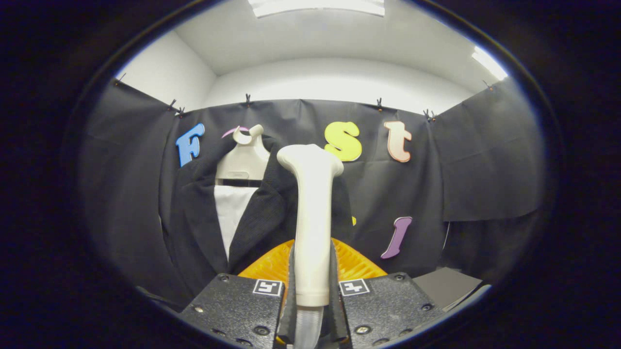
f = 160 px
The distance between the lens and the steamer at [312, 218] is 5 in.
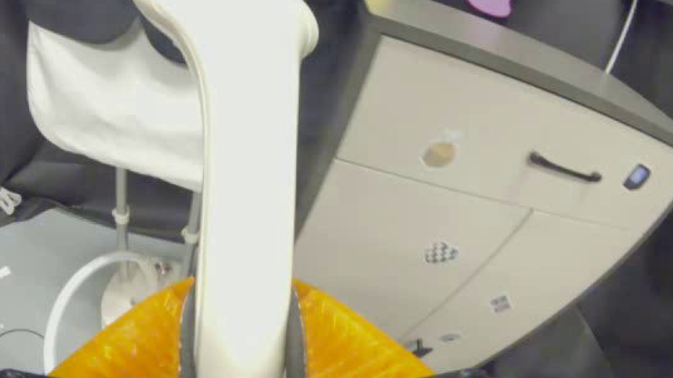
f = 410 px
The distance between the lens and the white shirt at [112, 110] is 16 in.
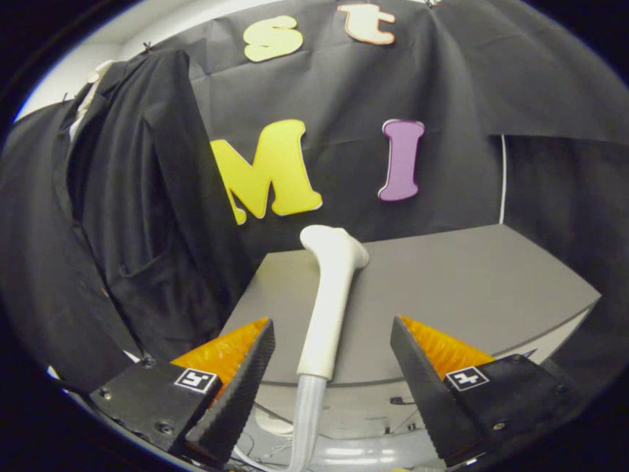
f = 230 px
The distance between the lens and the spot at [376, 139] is 24 in.
